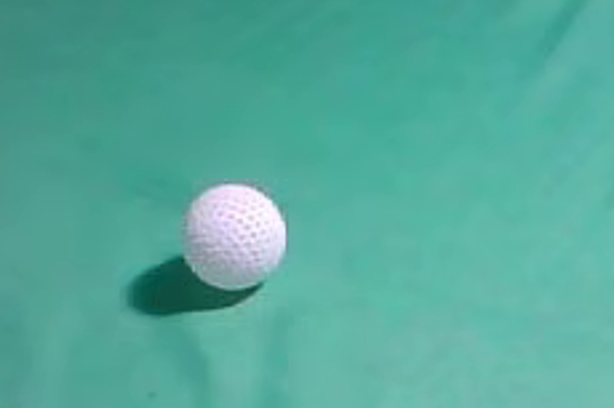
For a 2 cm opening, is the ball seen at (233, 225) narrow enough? no
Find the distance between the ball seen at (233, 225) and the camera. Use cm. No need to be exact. 50 cm
